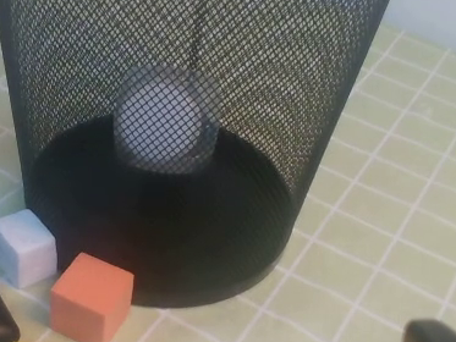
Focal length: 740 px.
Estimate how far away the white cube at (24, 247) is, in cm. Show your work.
True size ≈ 4.5 cm
Opposite edges: (12, 214), (37, 282)
Size in pixels = √((37 - 12)² + (282 - 214)²) = 72 px
Depth = focal length × true size / size in pixels = 740 × 4.5 / 72 = 46.2 cm
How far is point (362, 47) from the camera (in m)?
0.387
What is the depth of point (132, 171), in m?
0.411
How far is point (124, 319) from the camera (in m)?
0.458
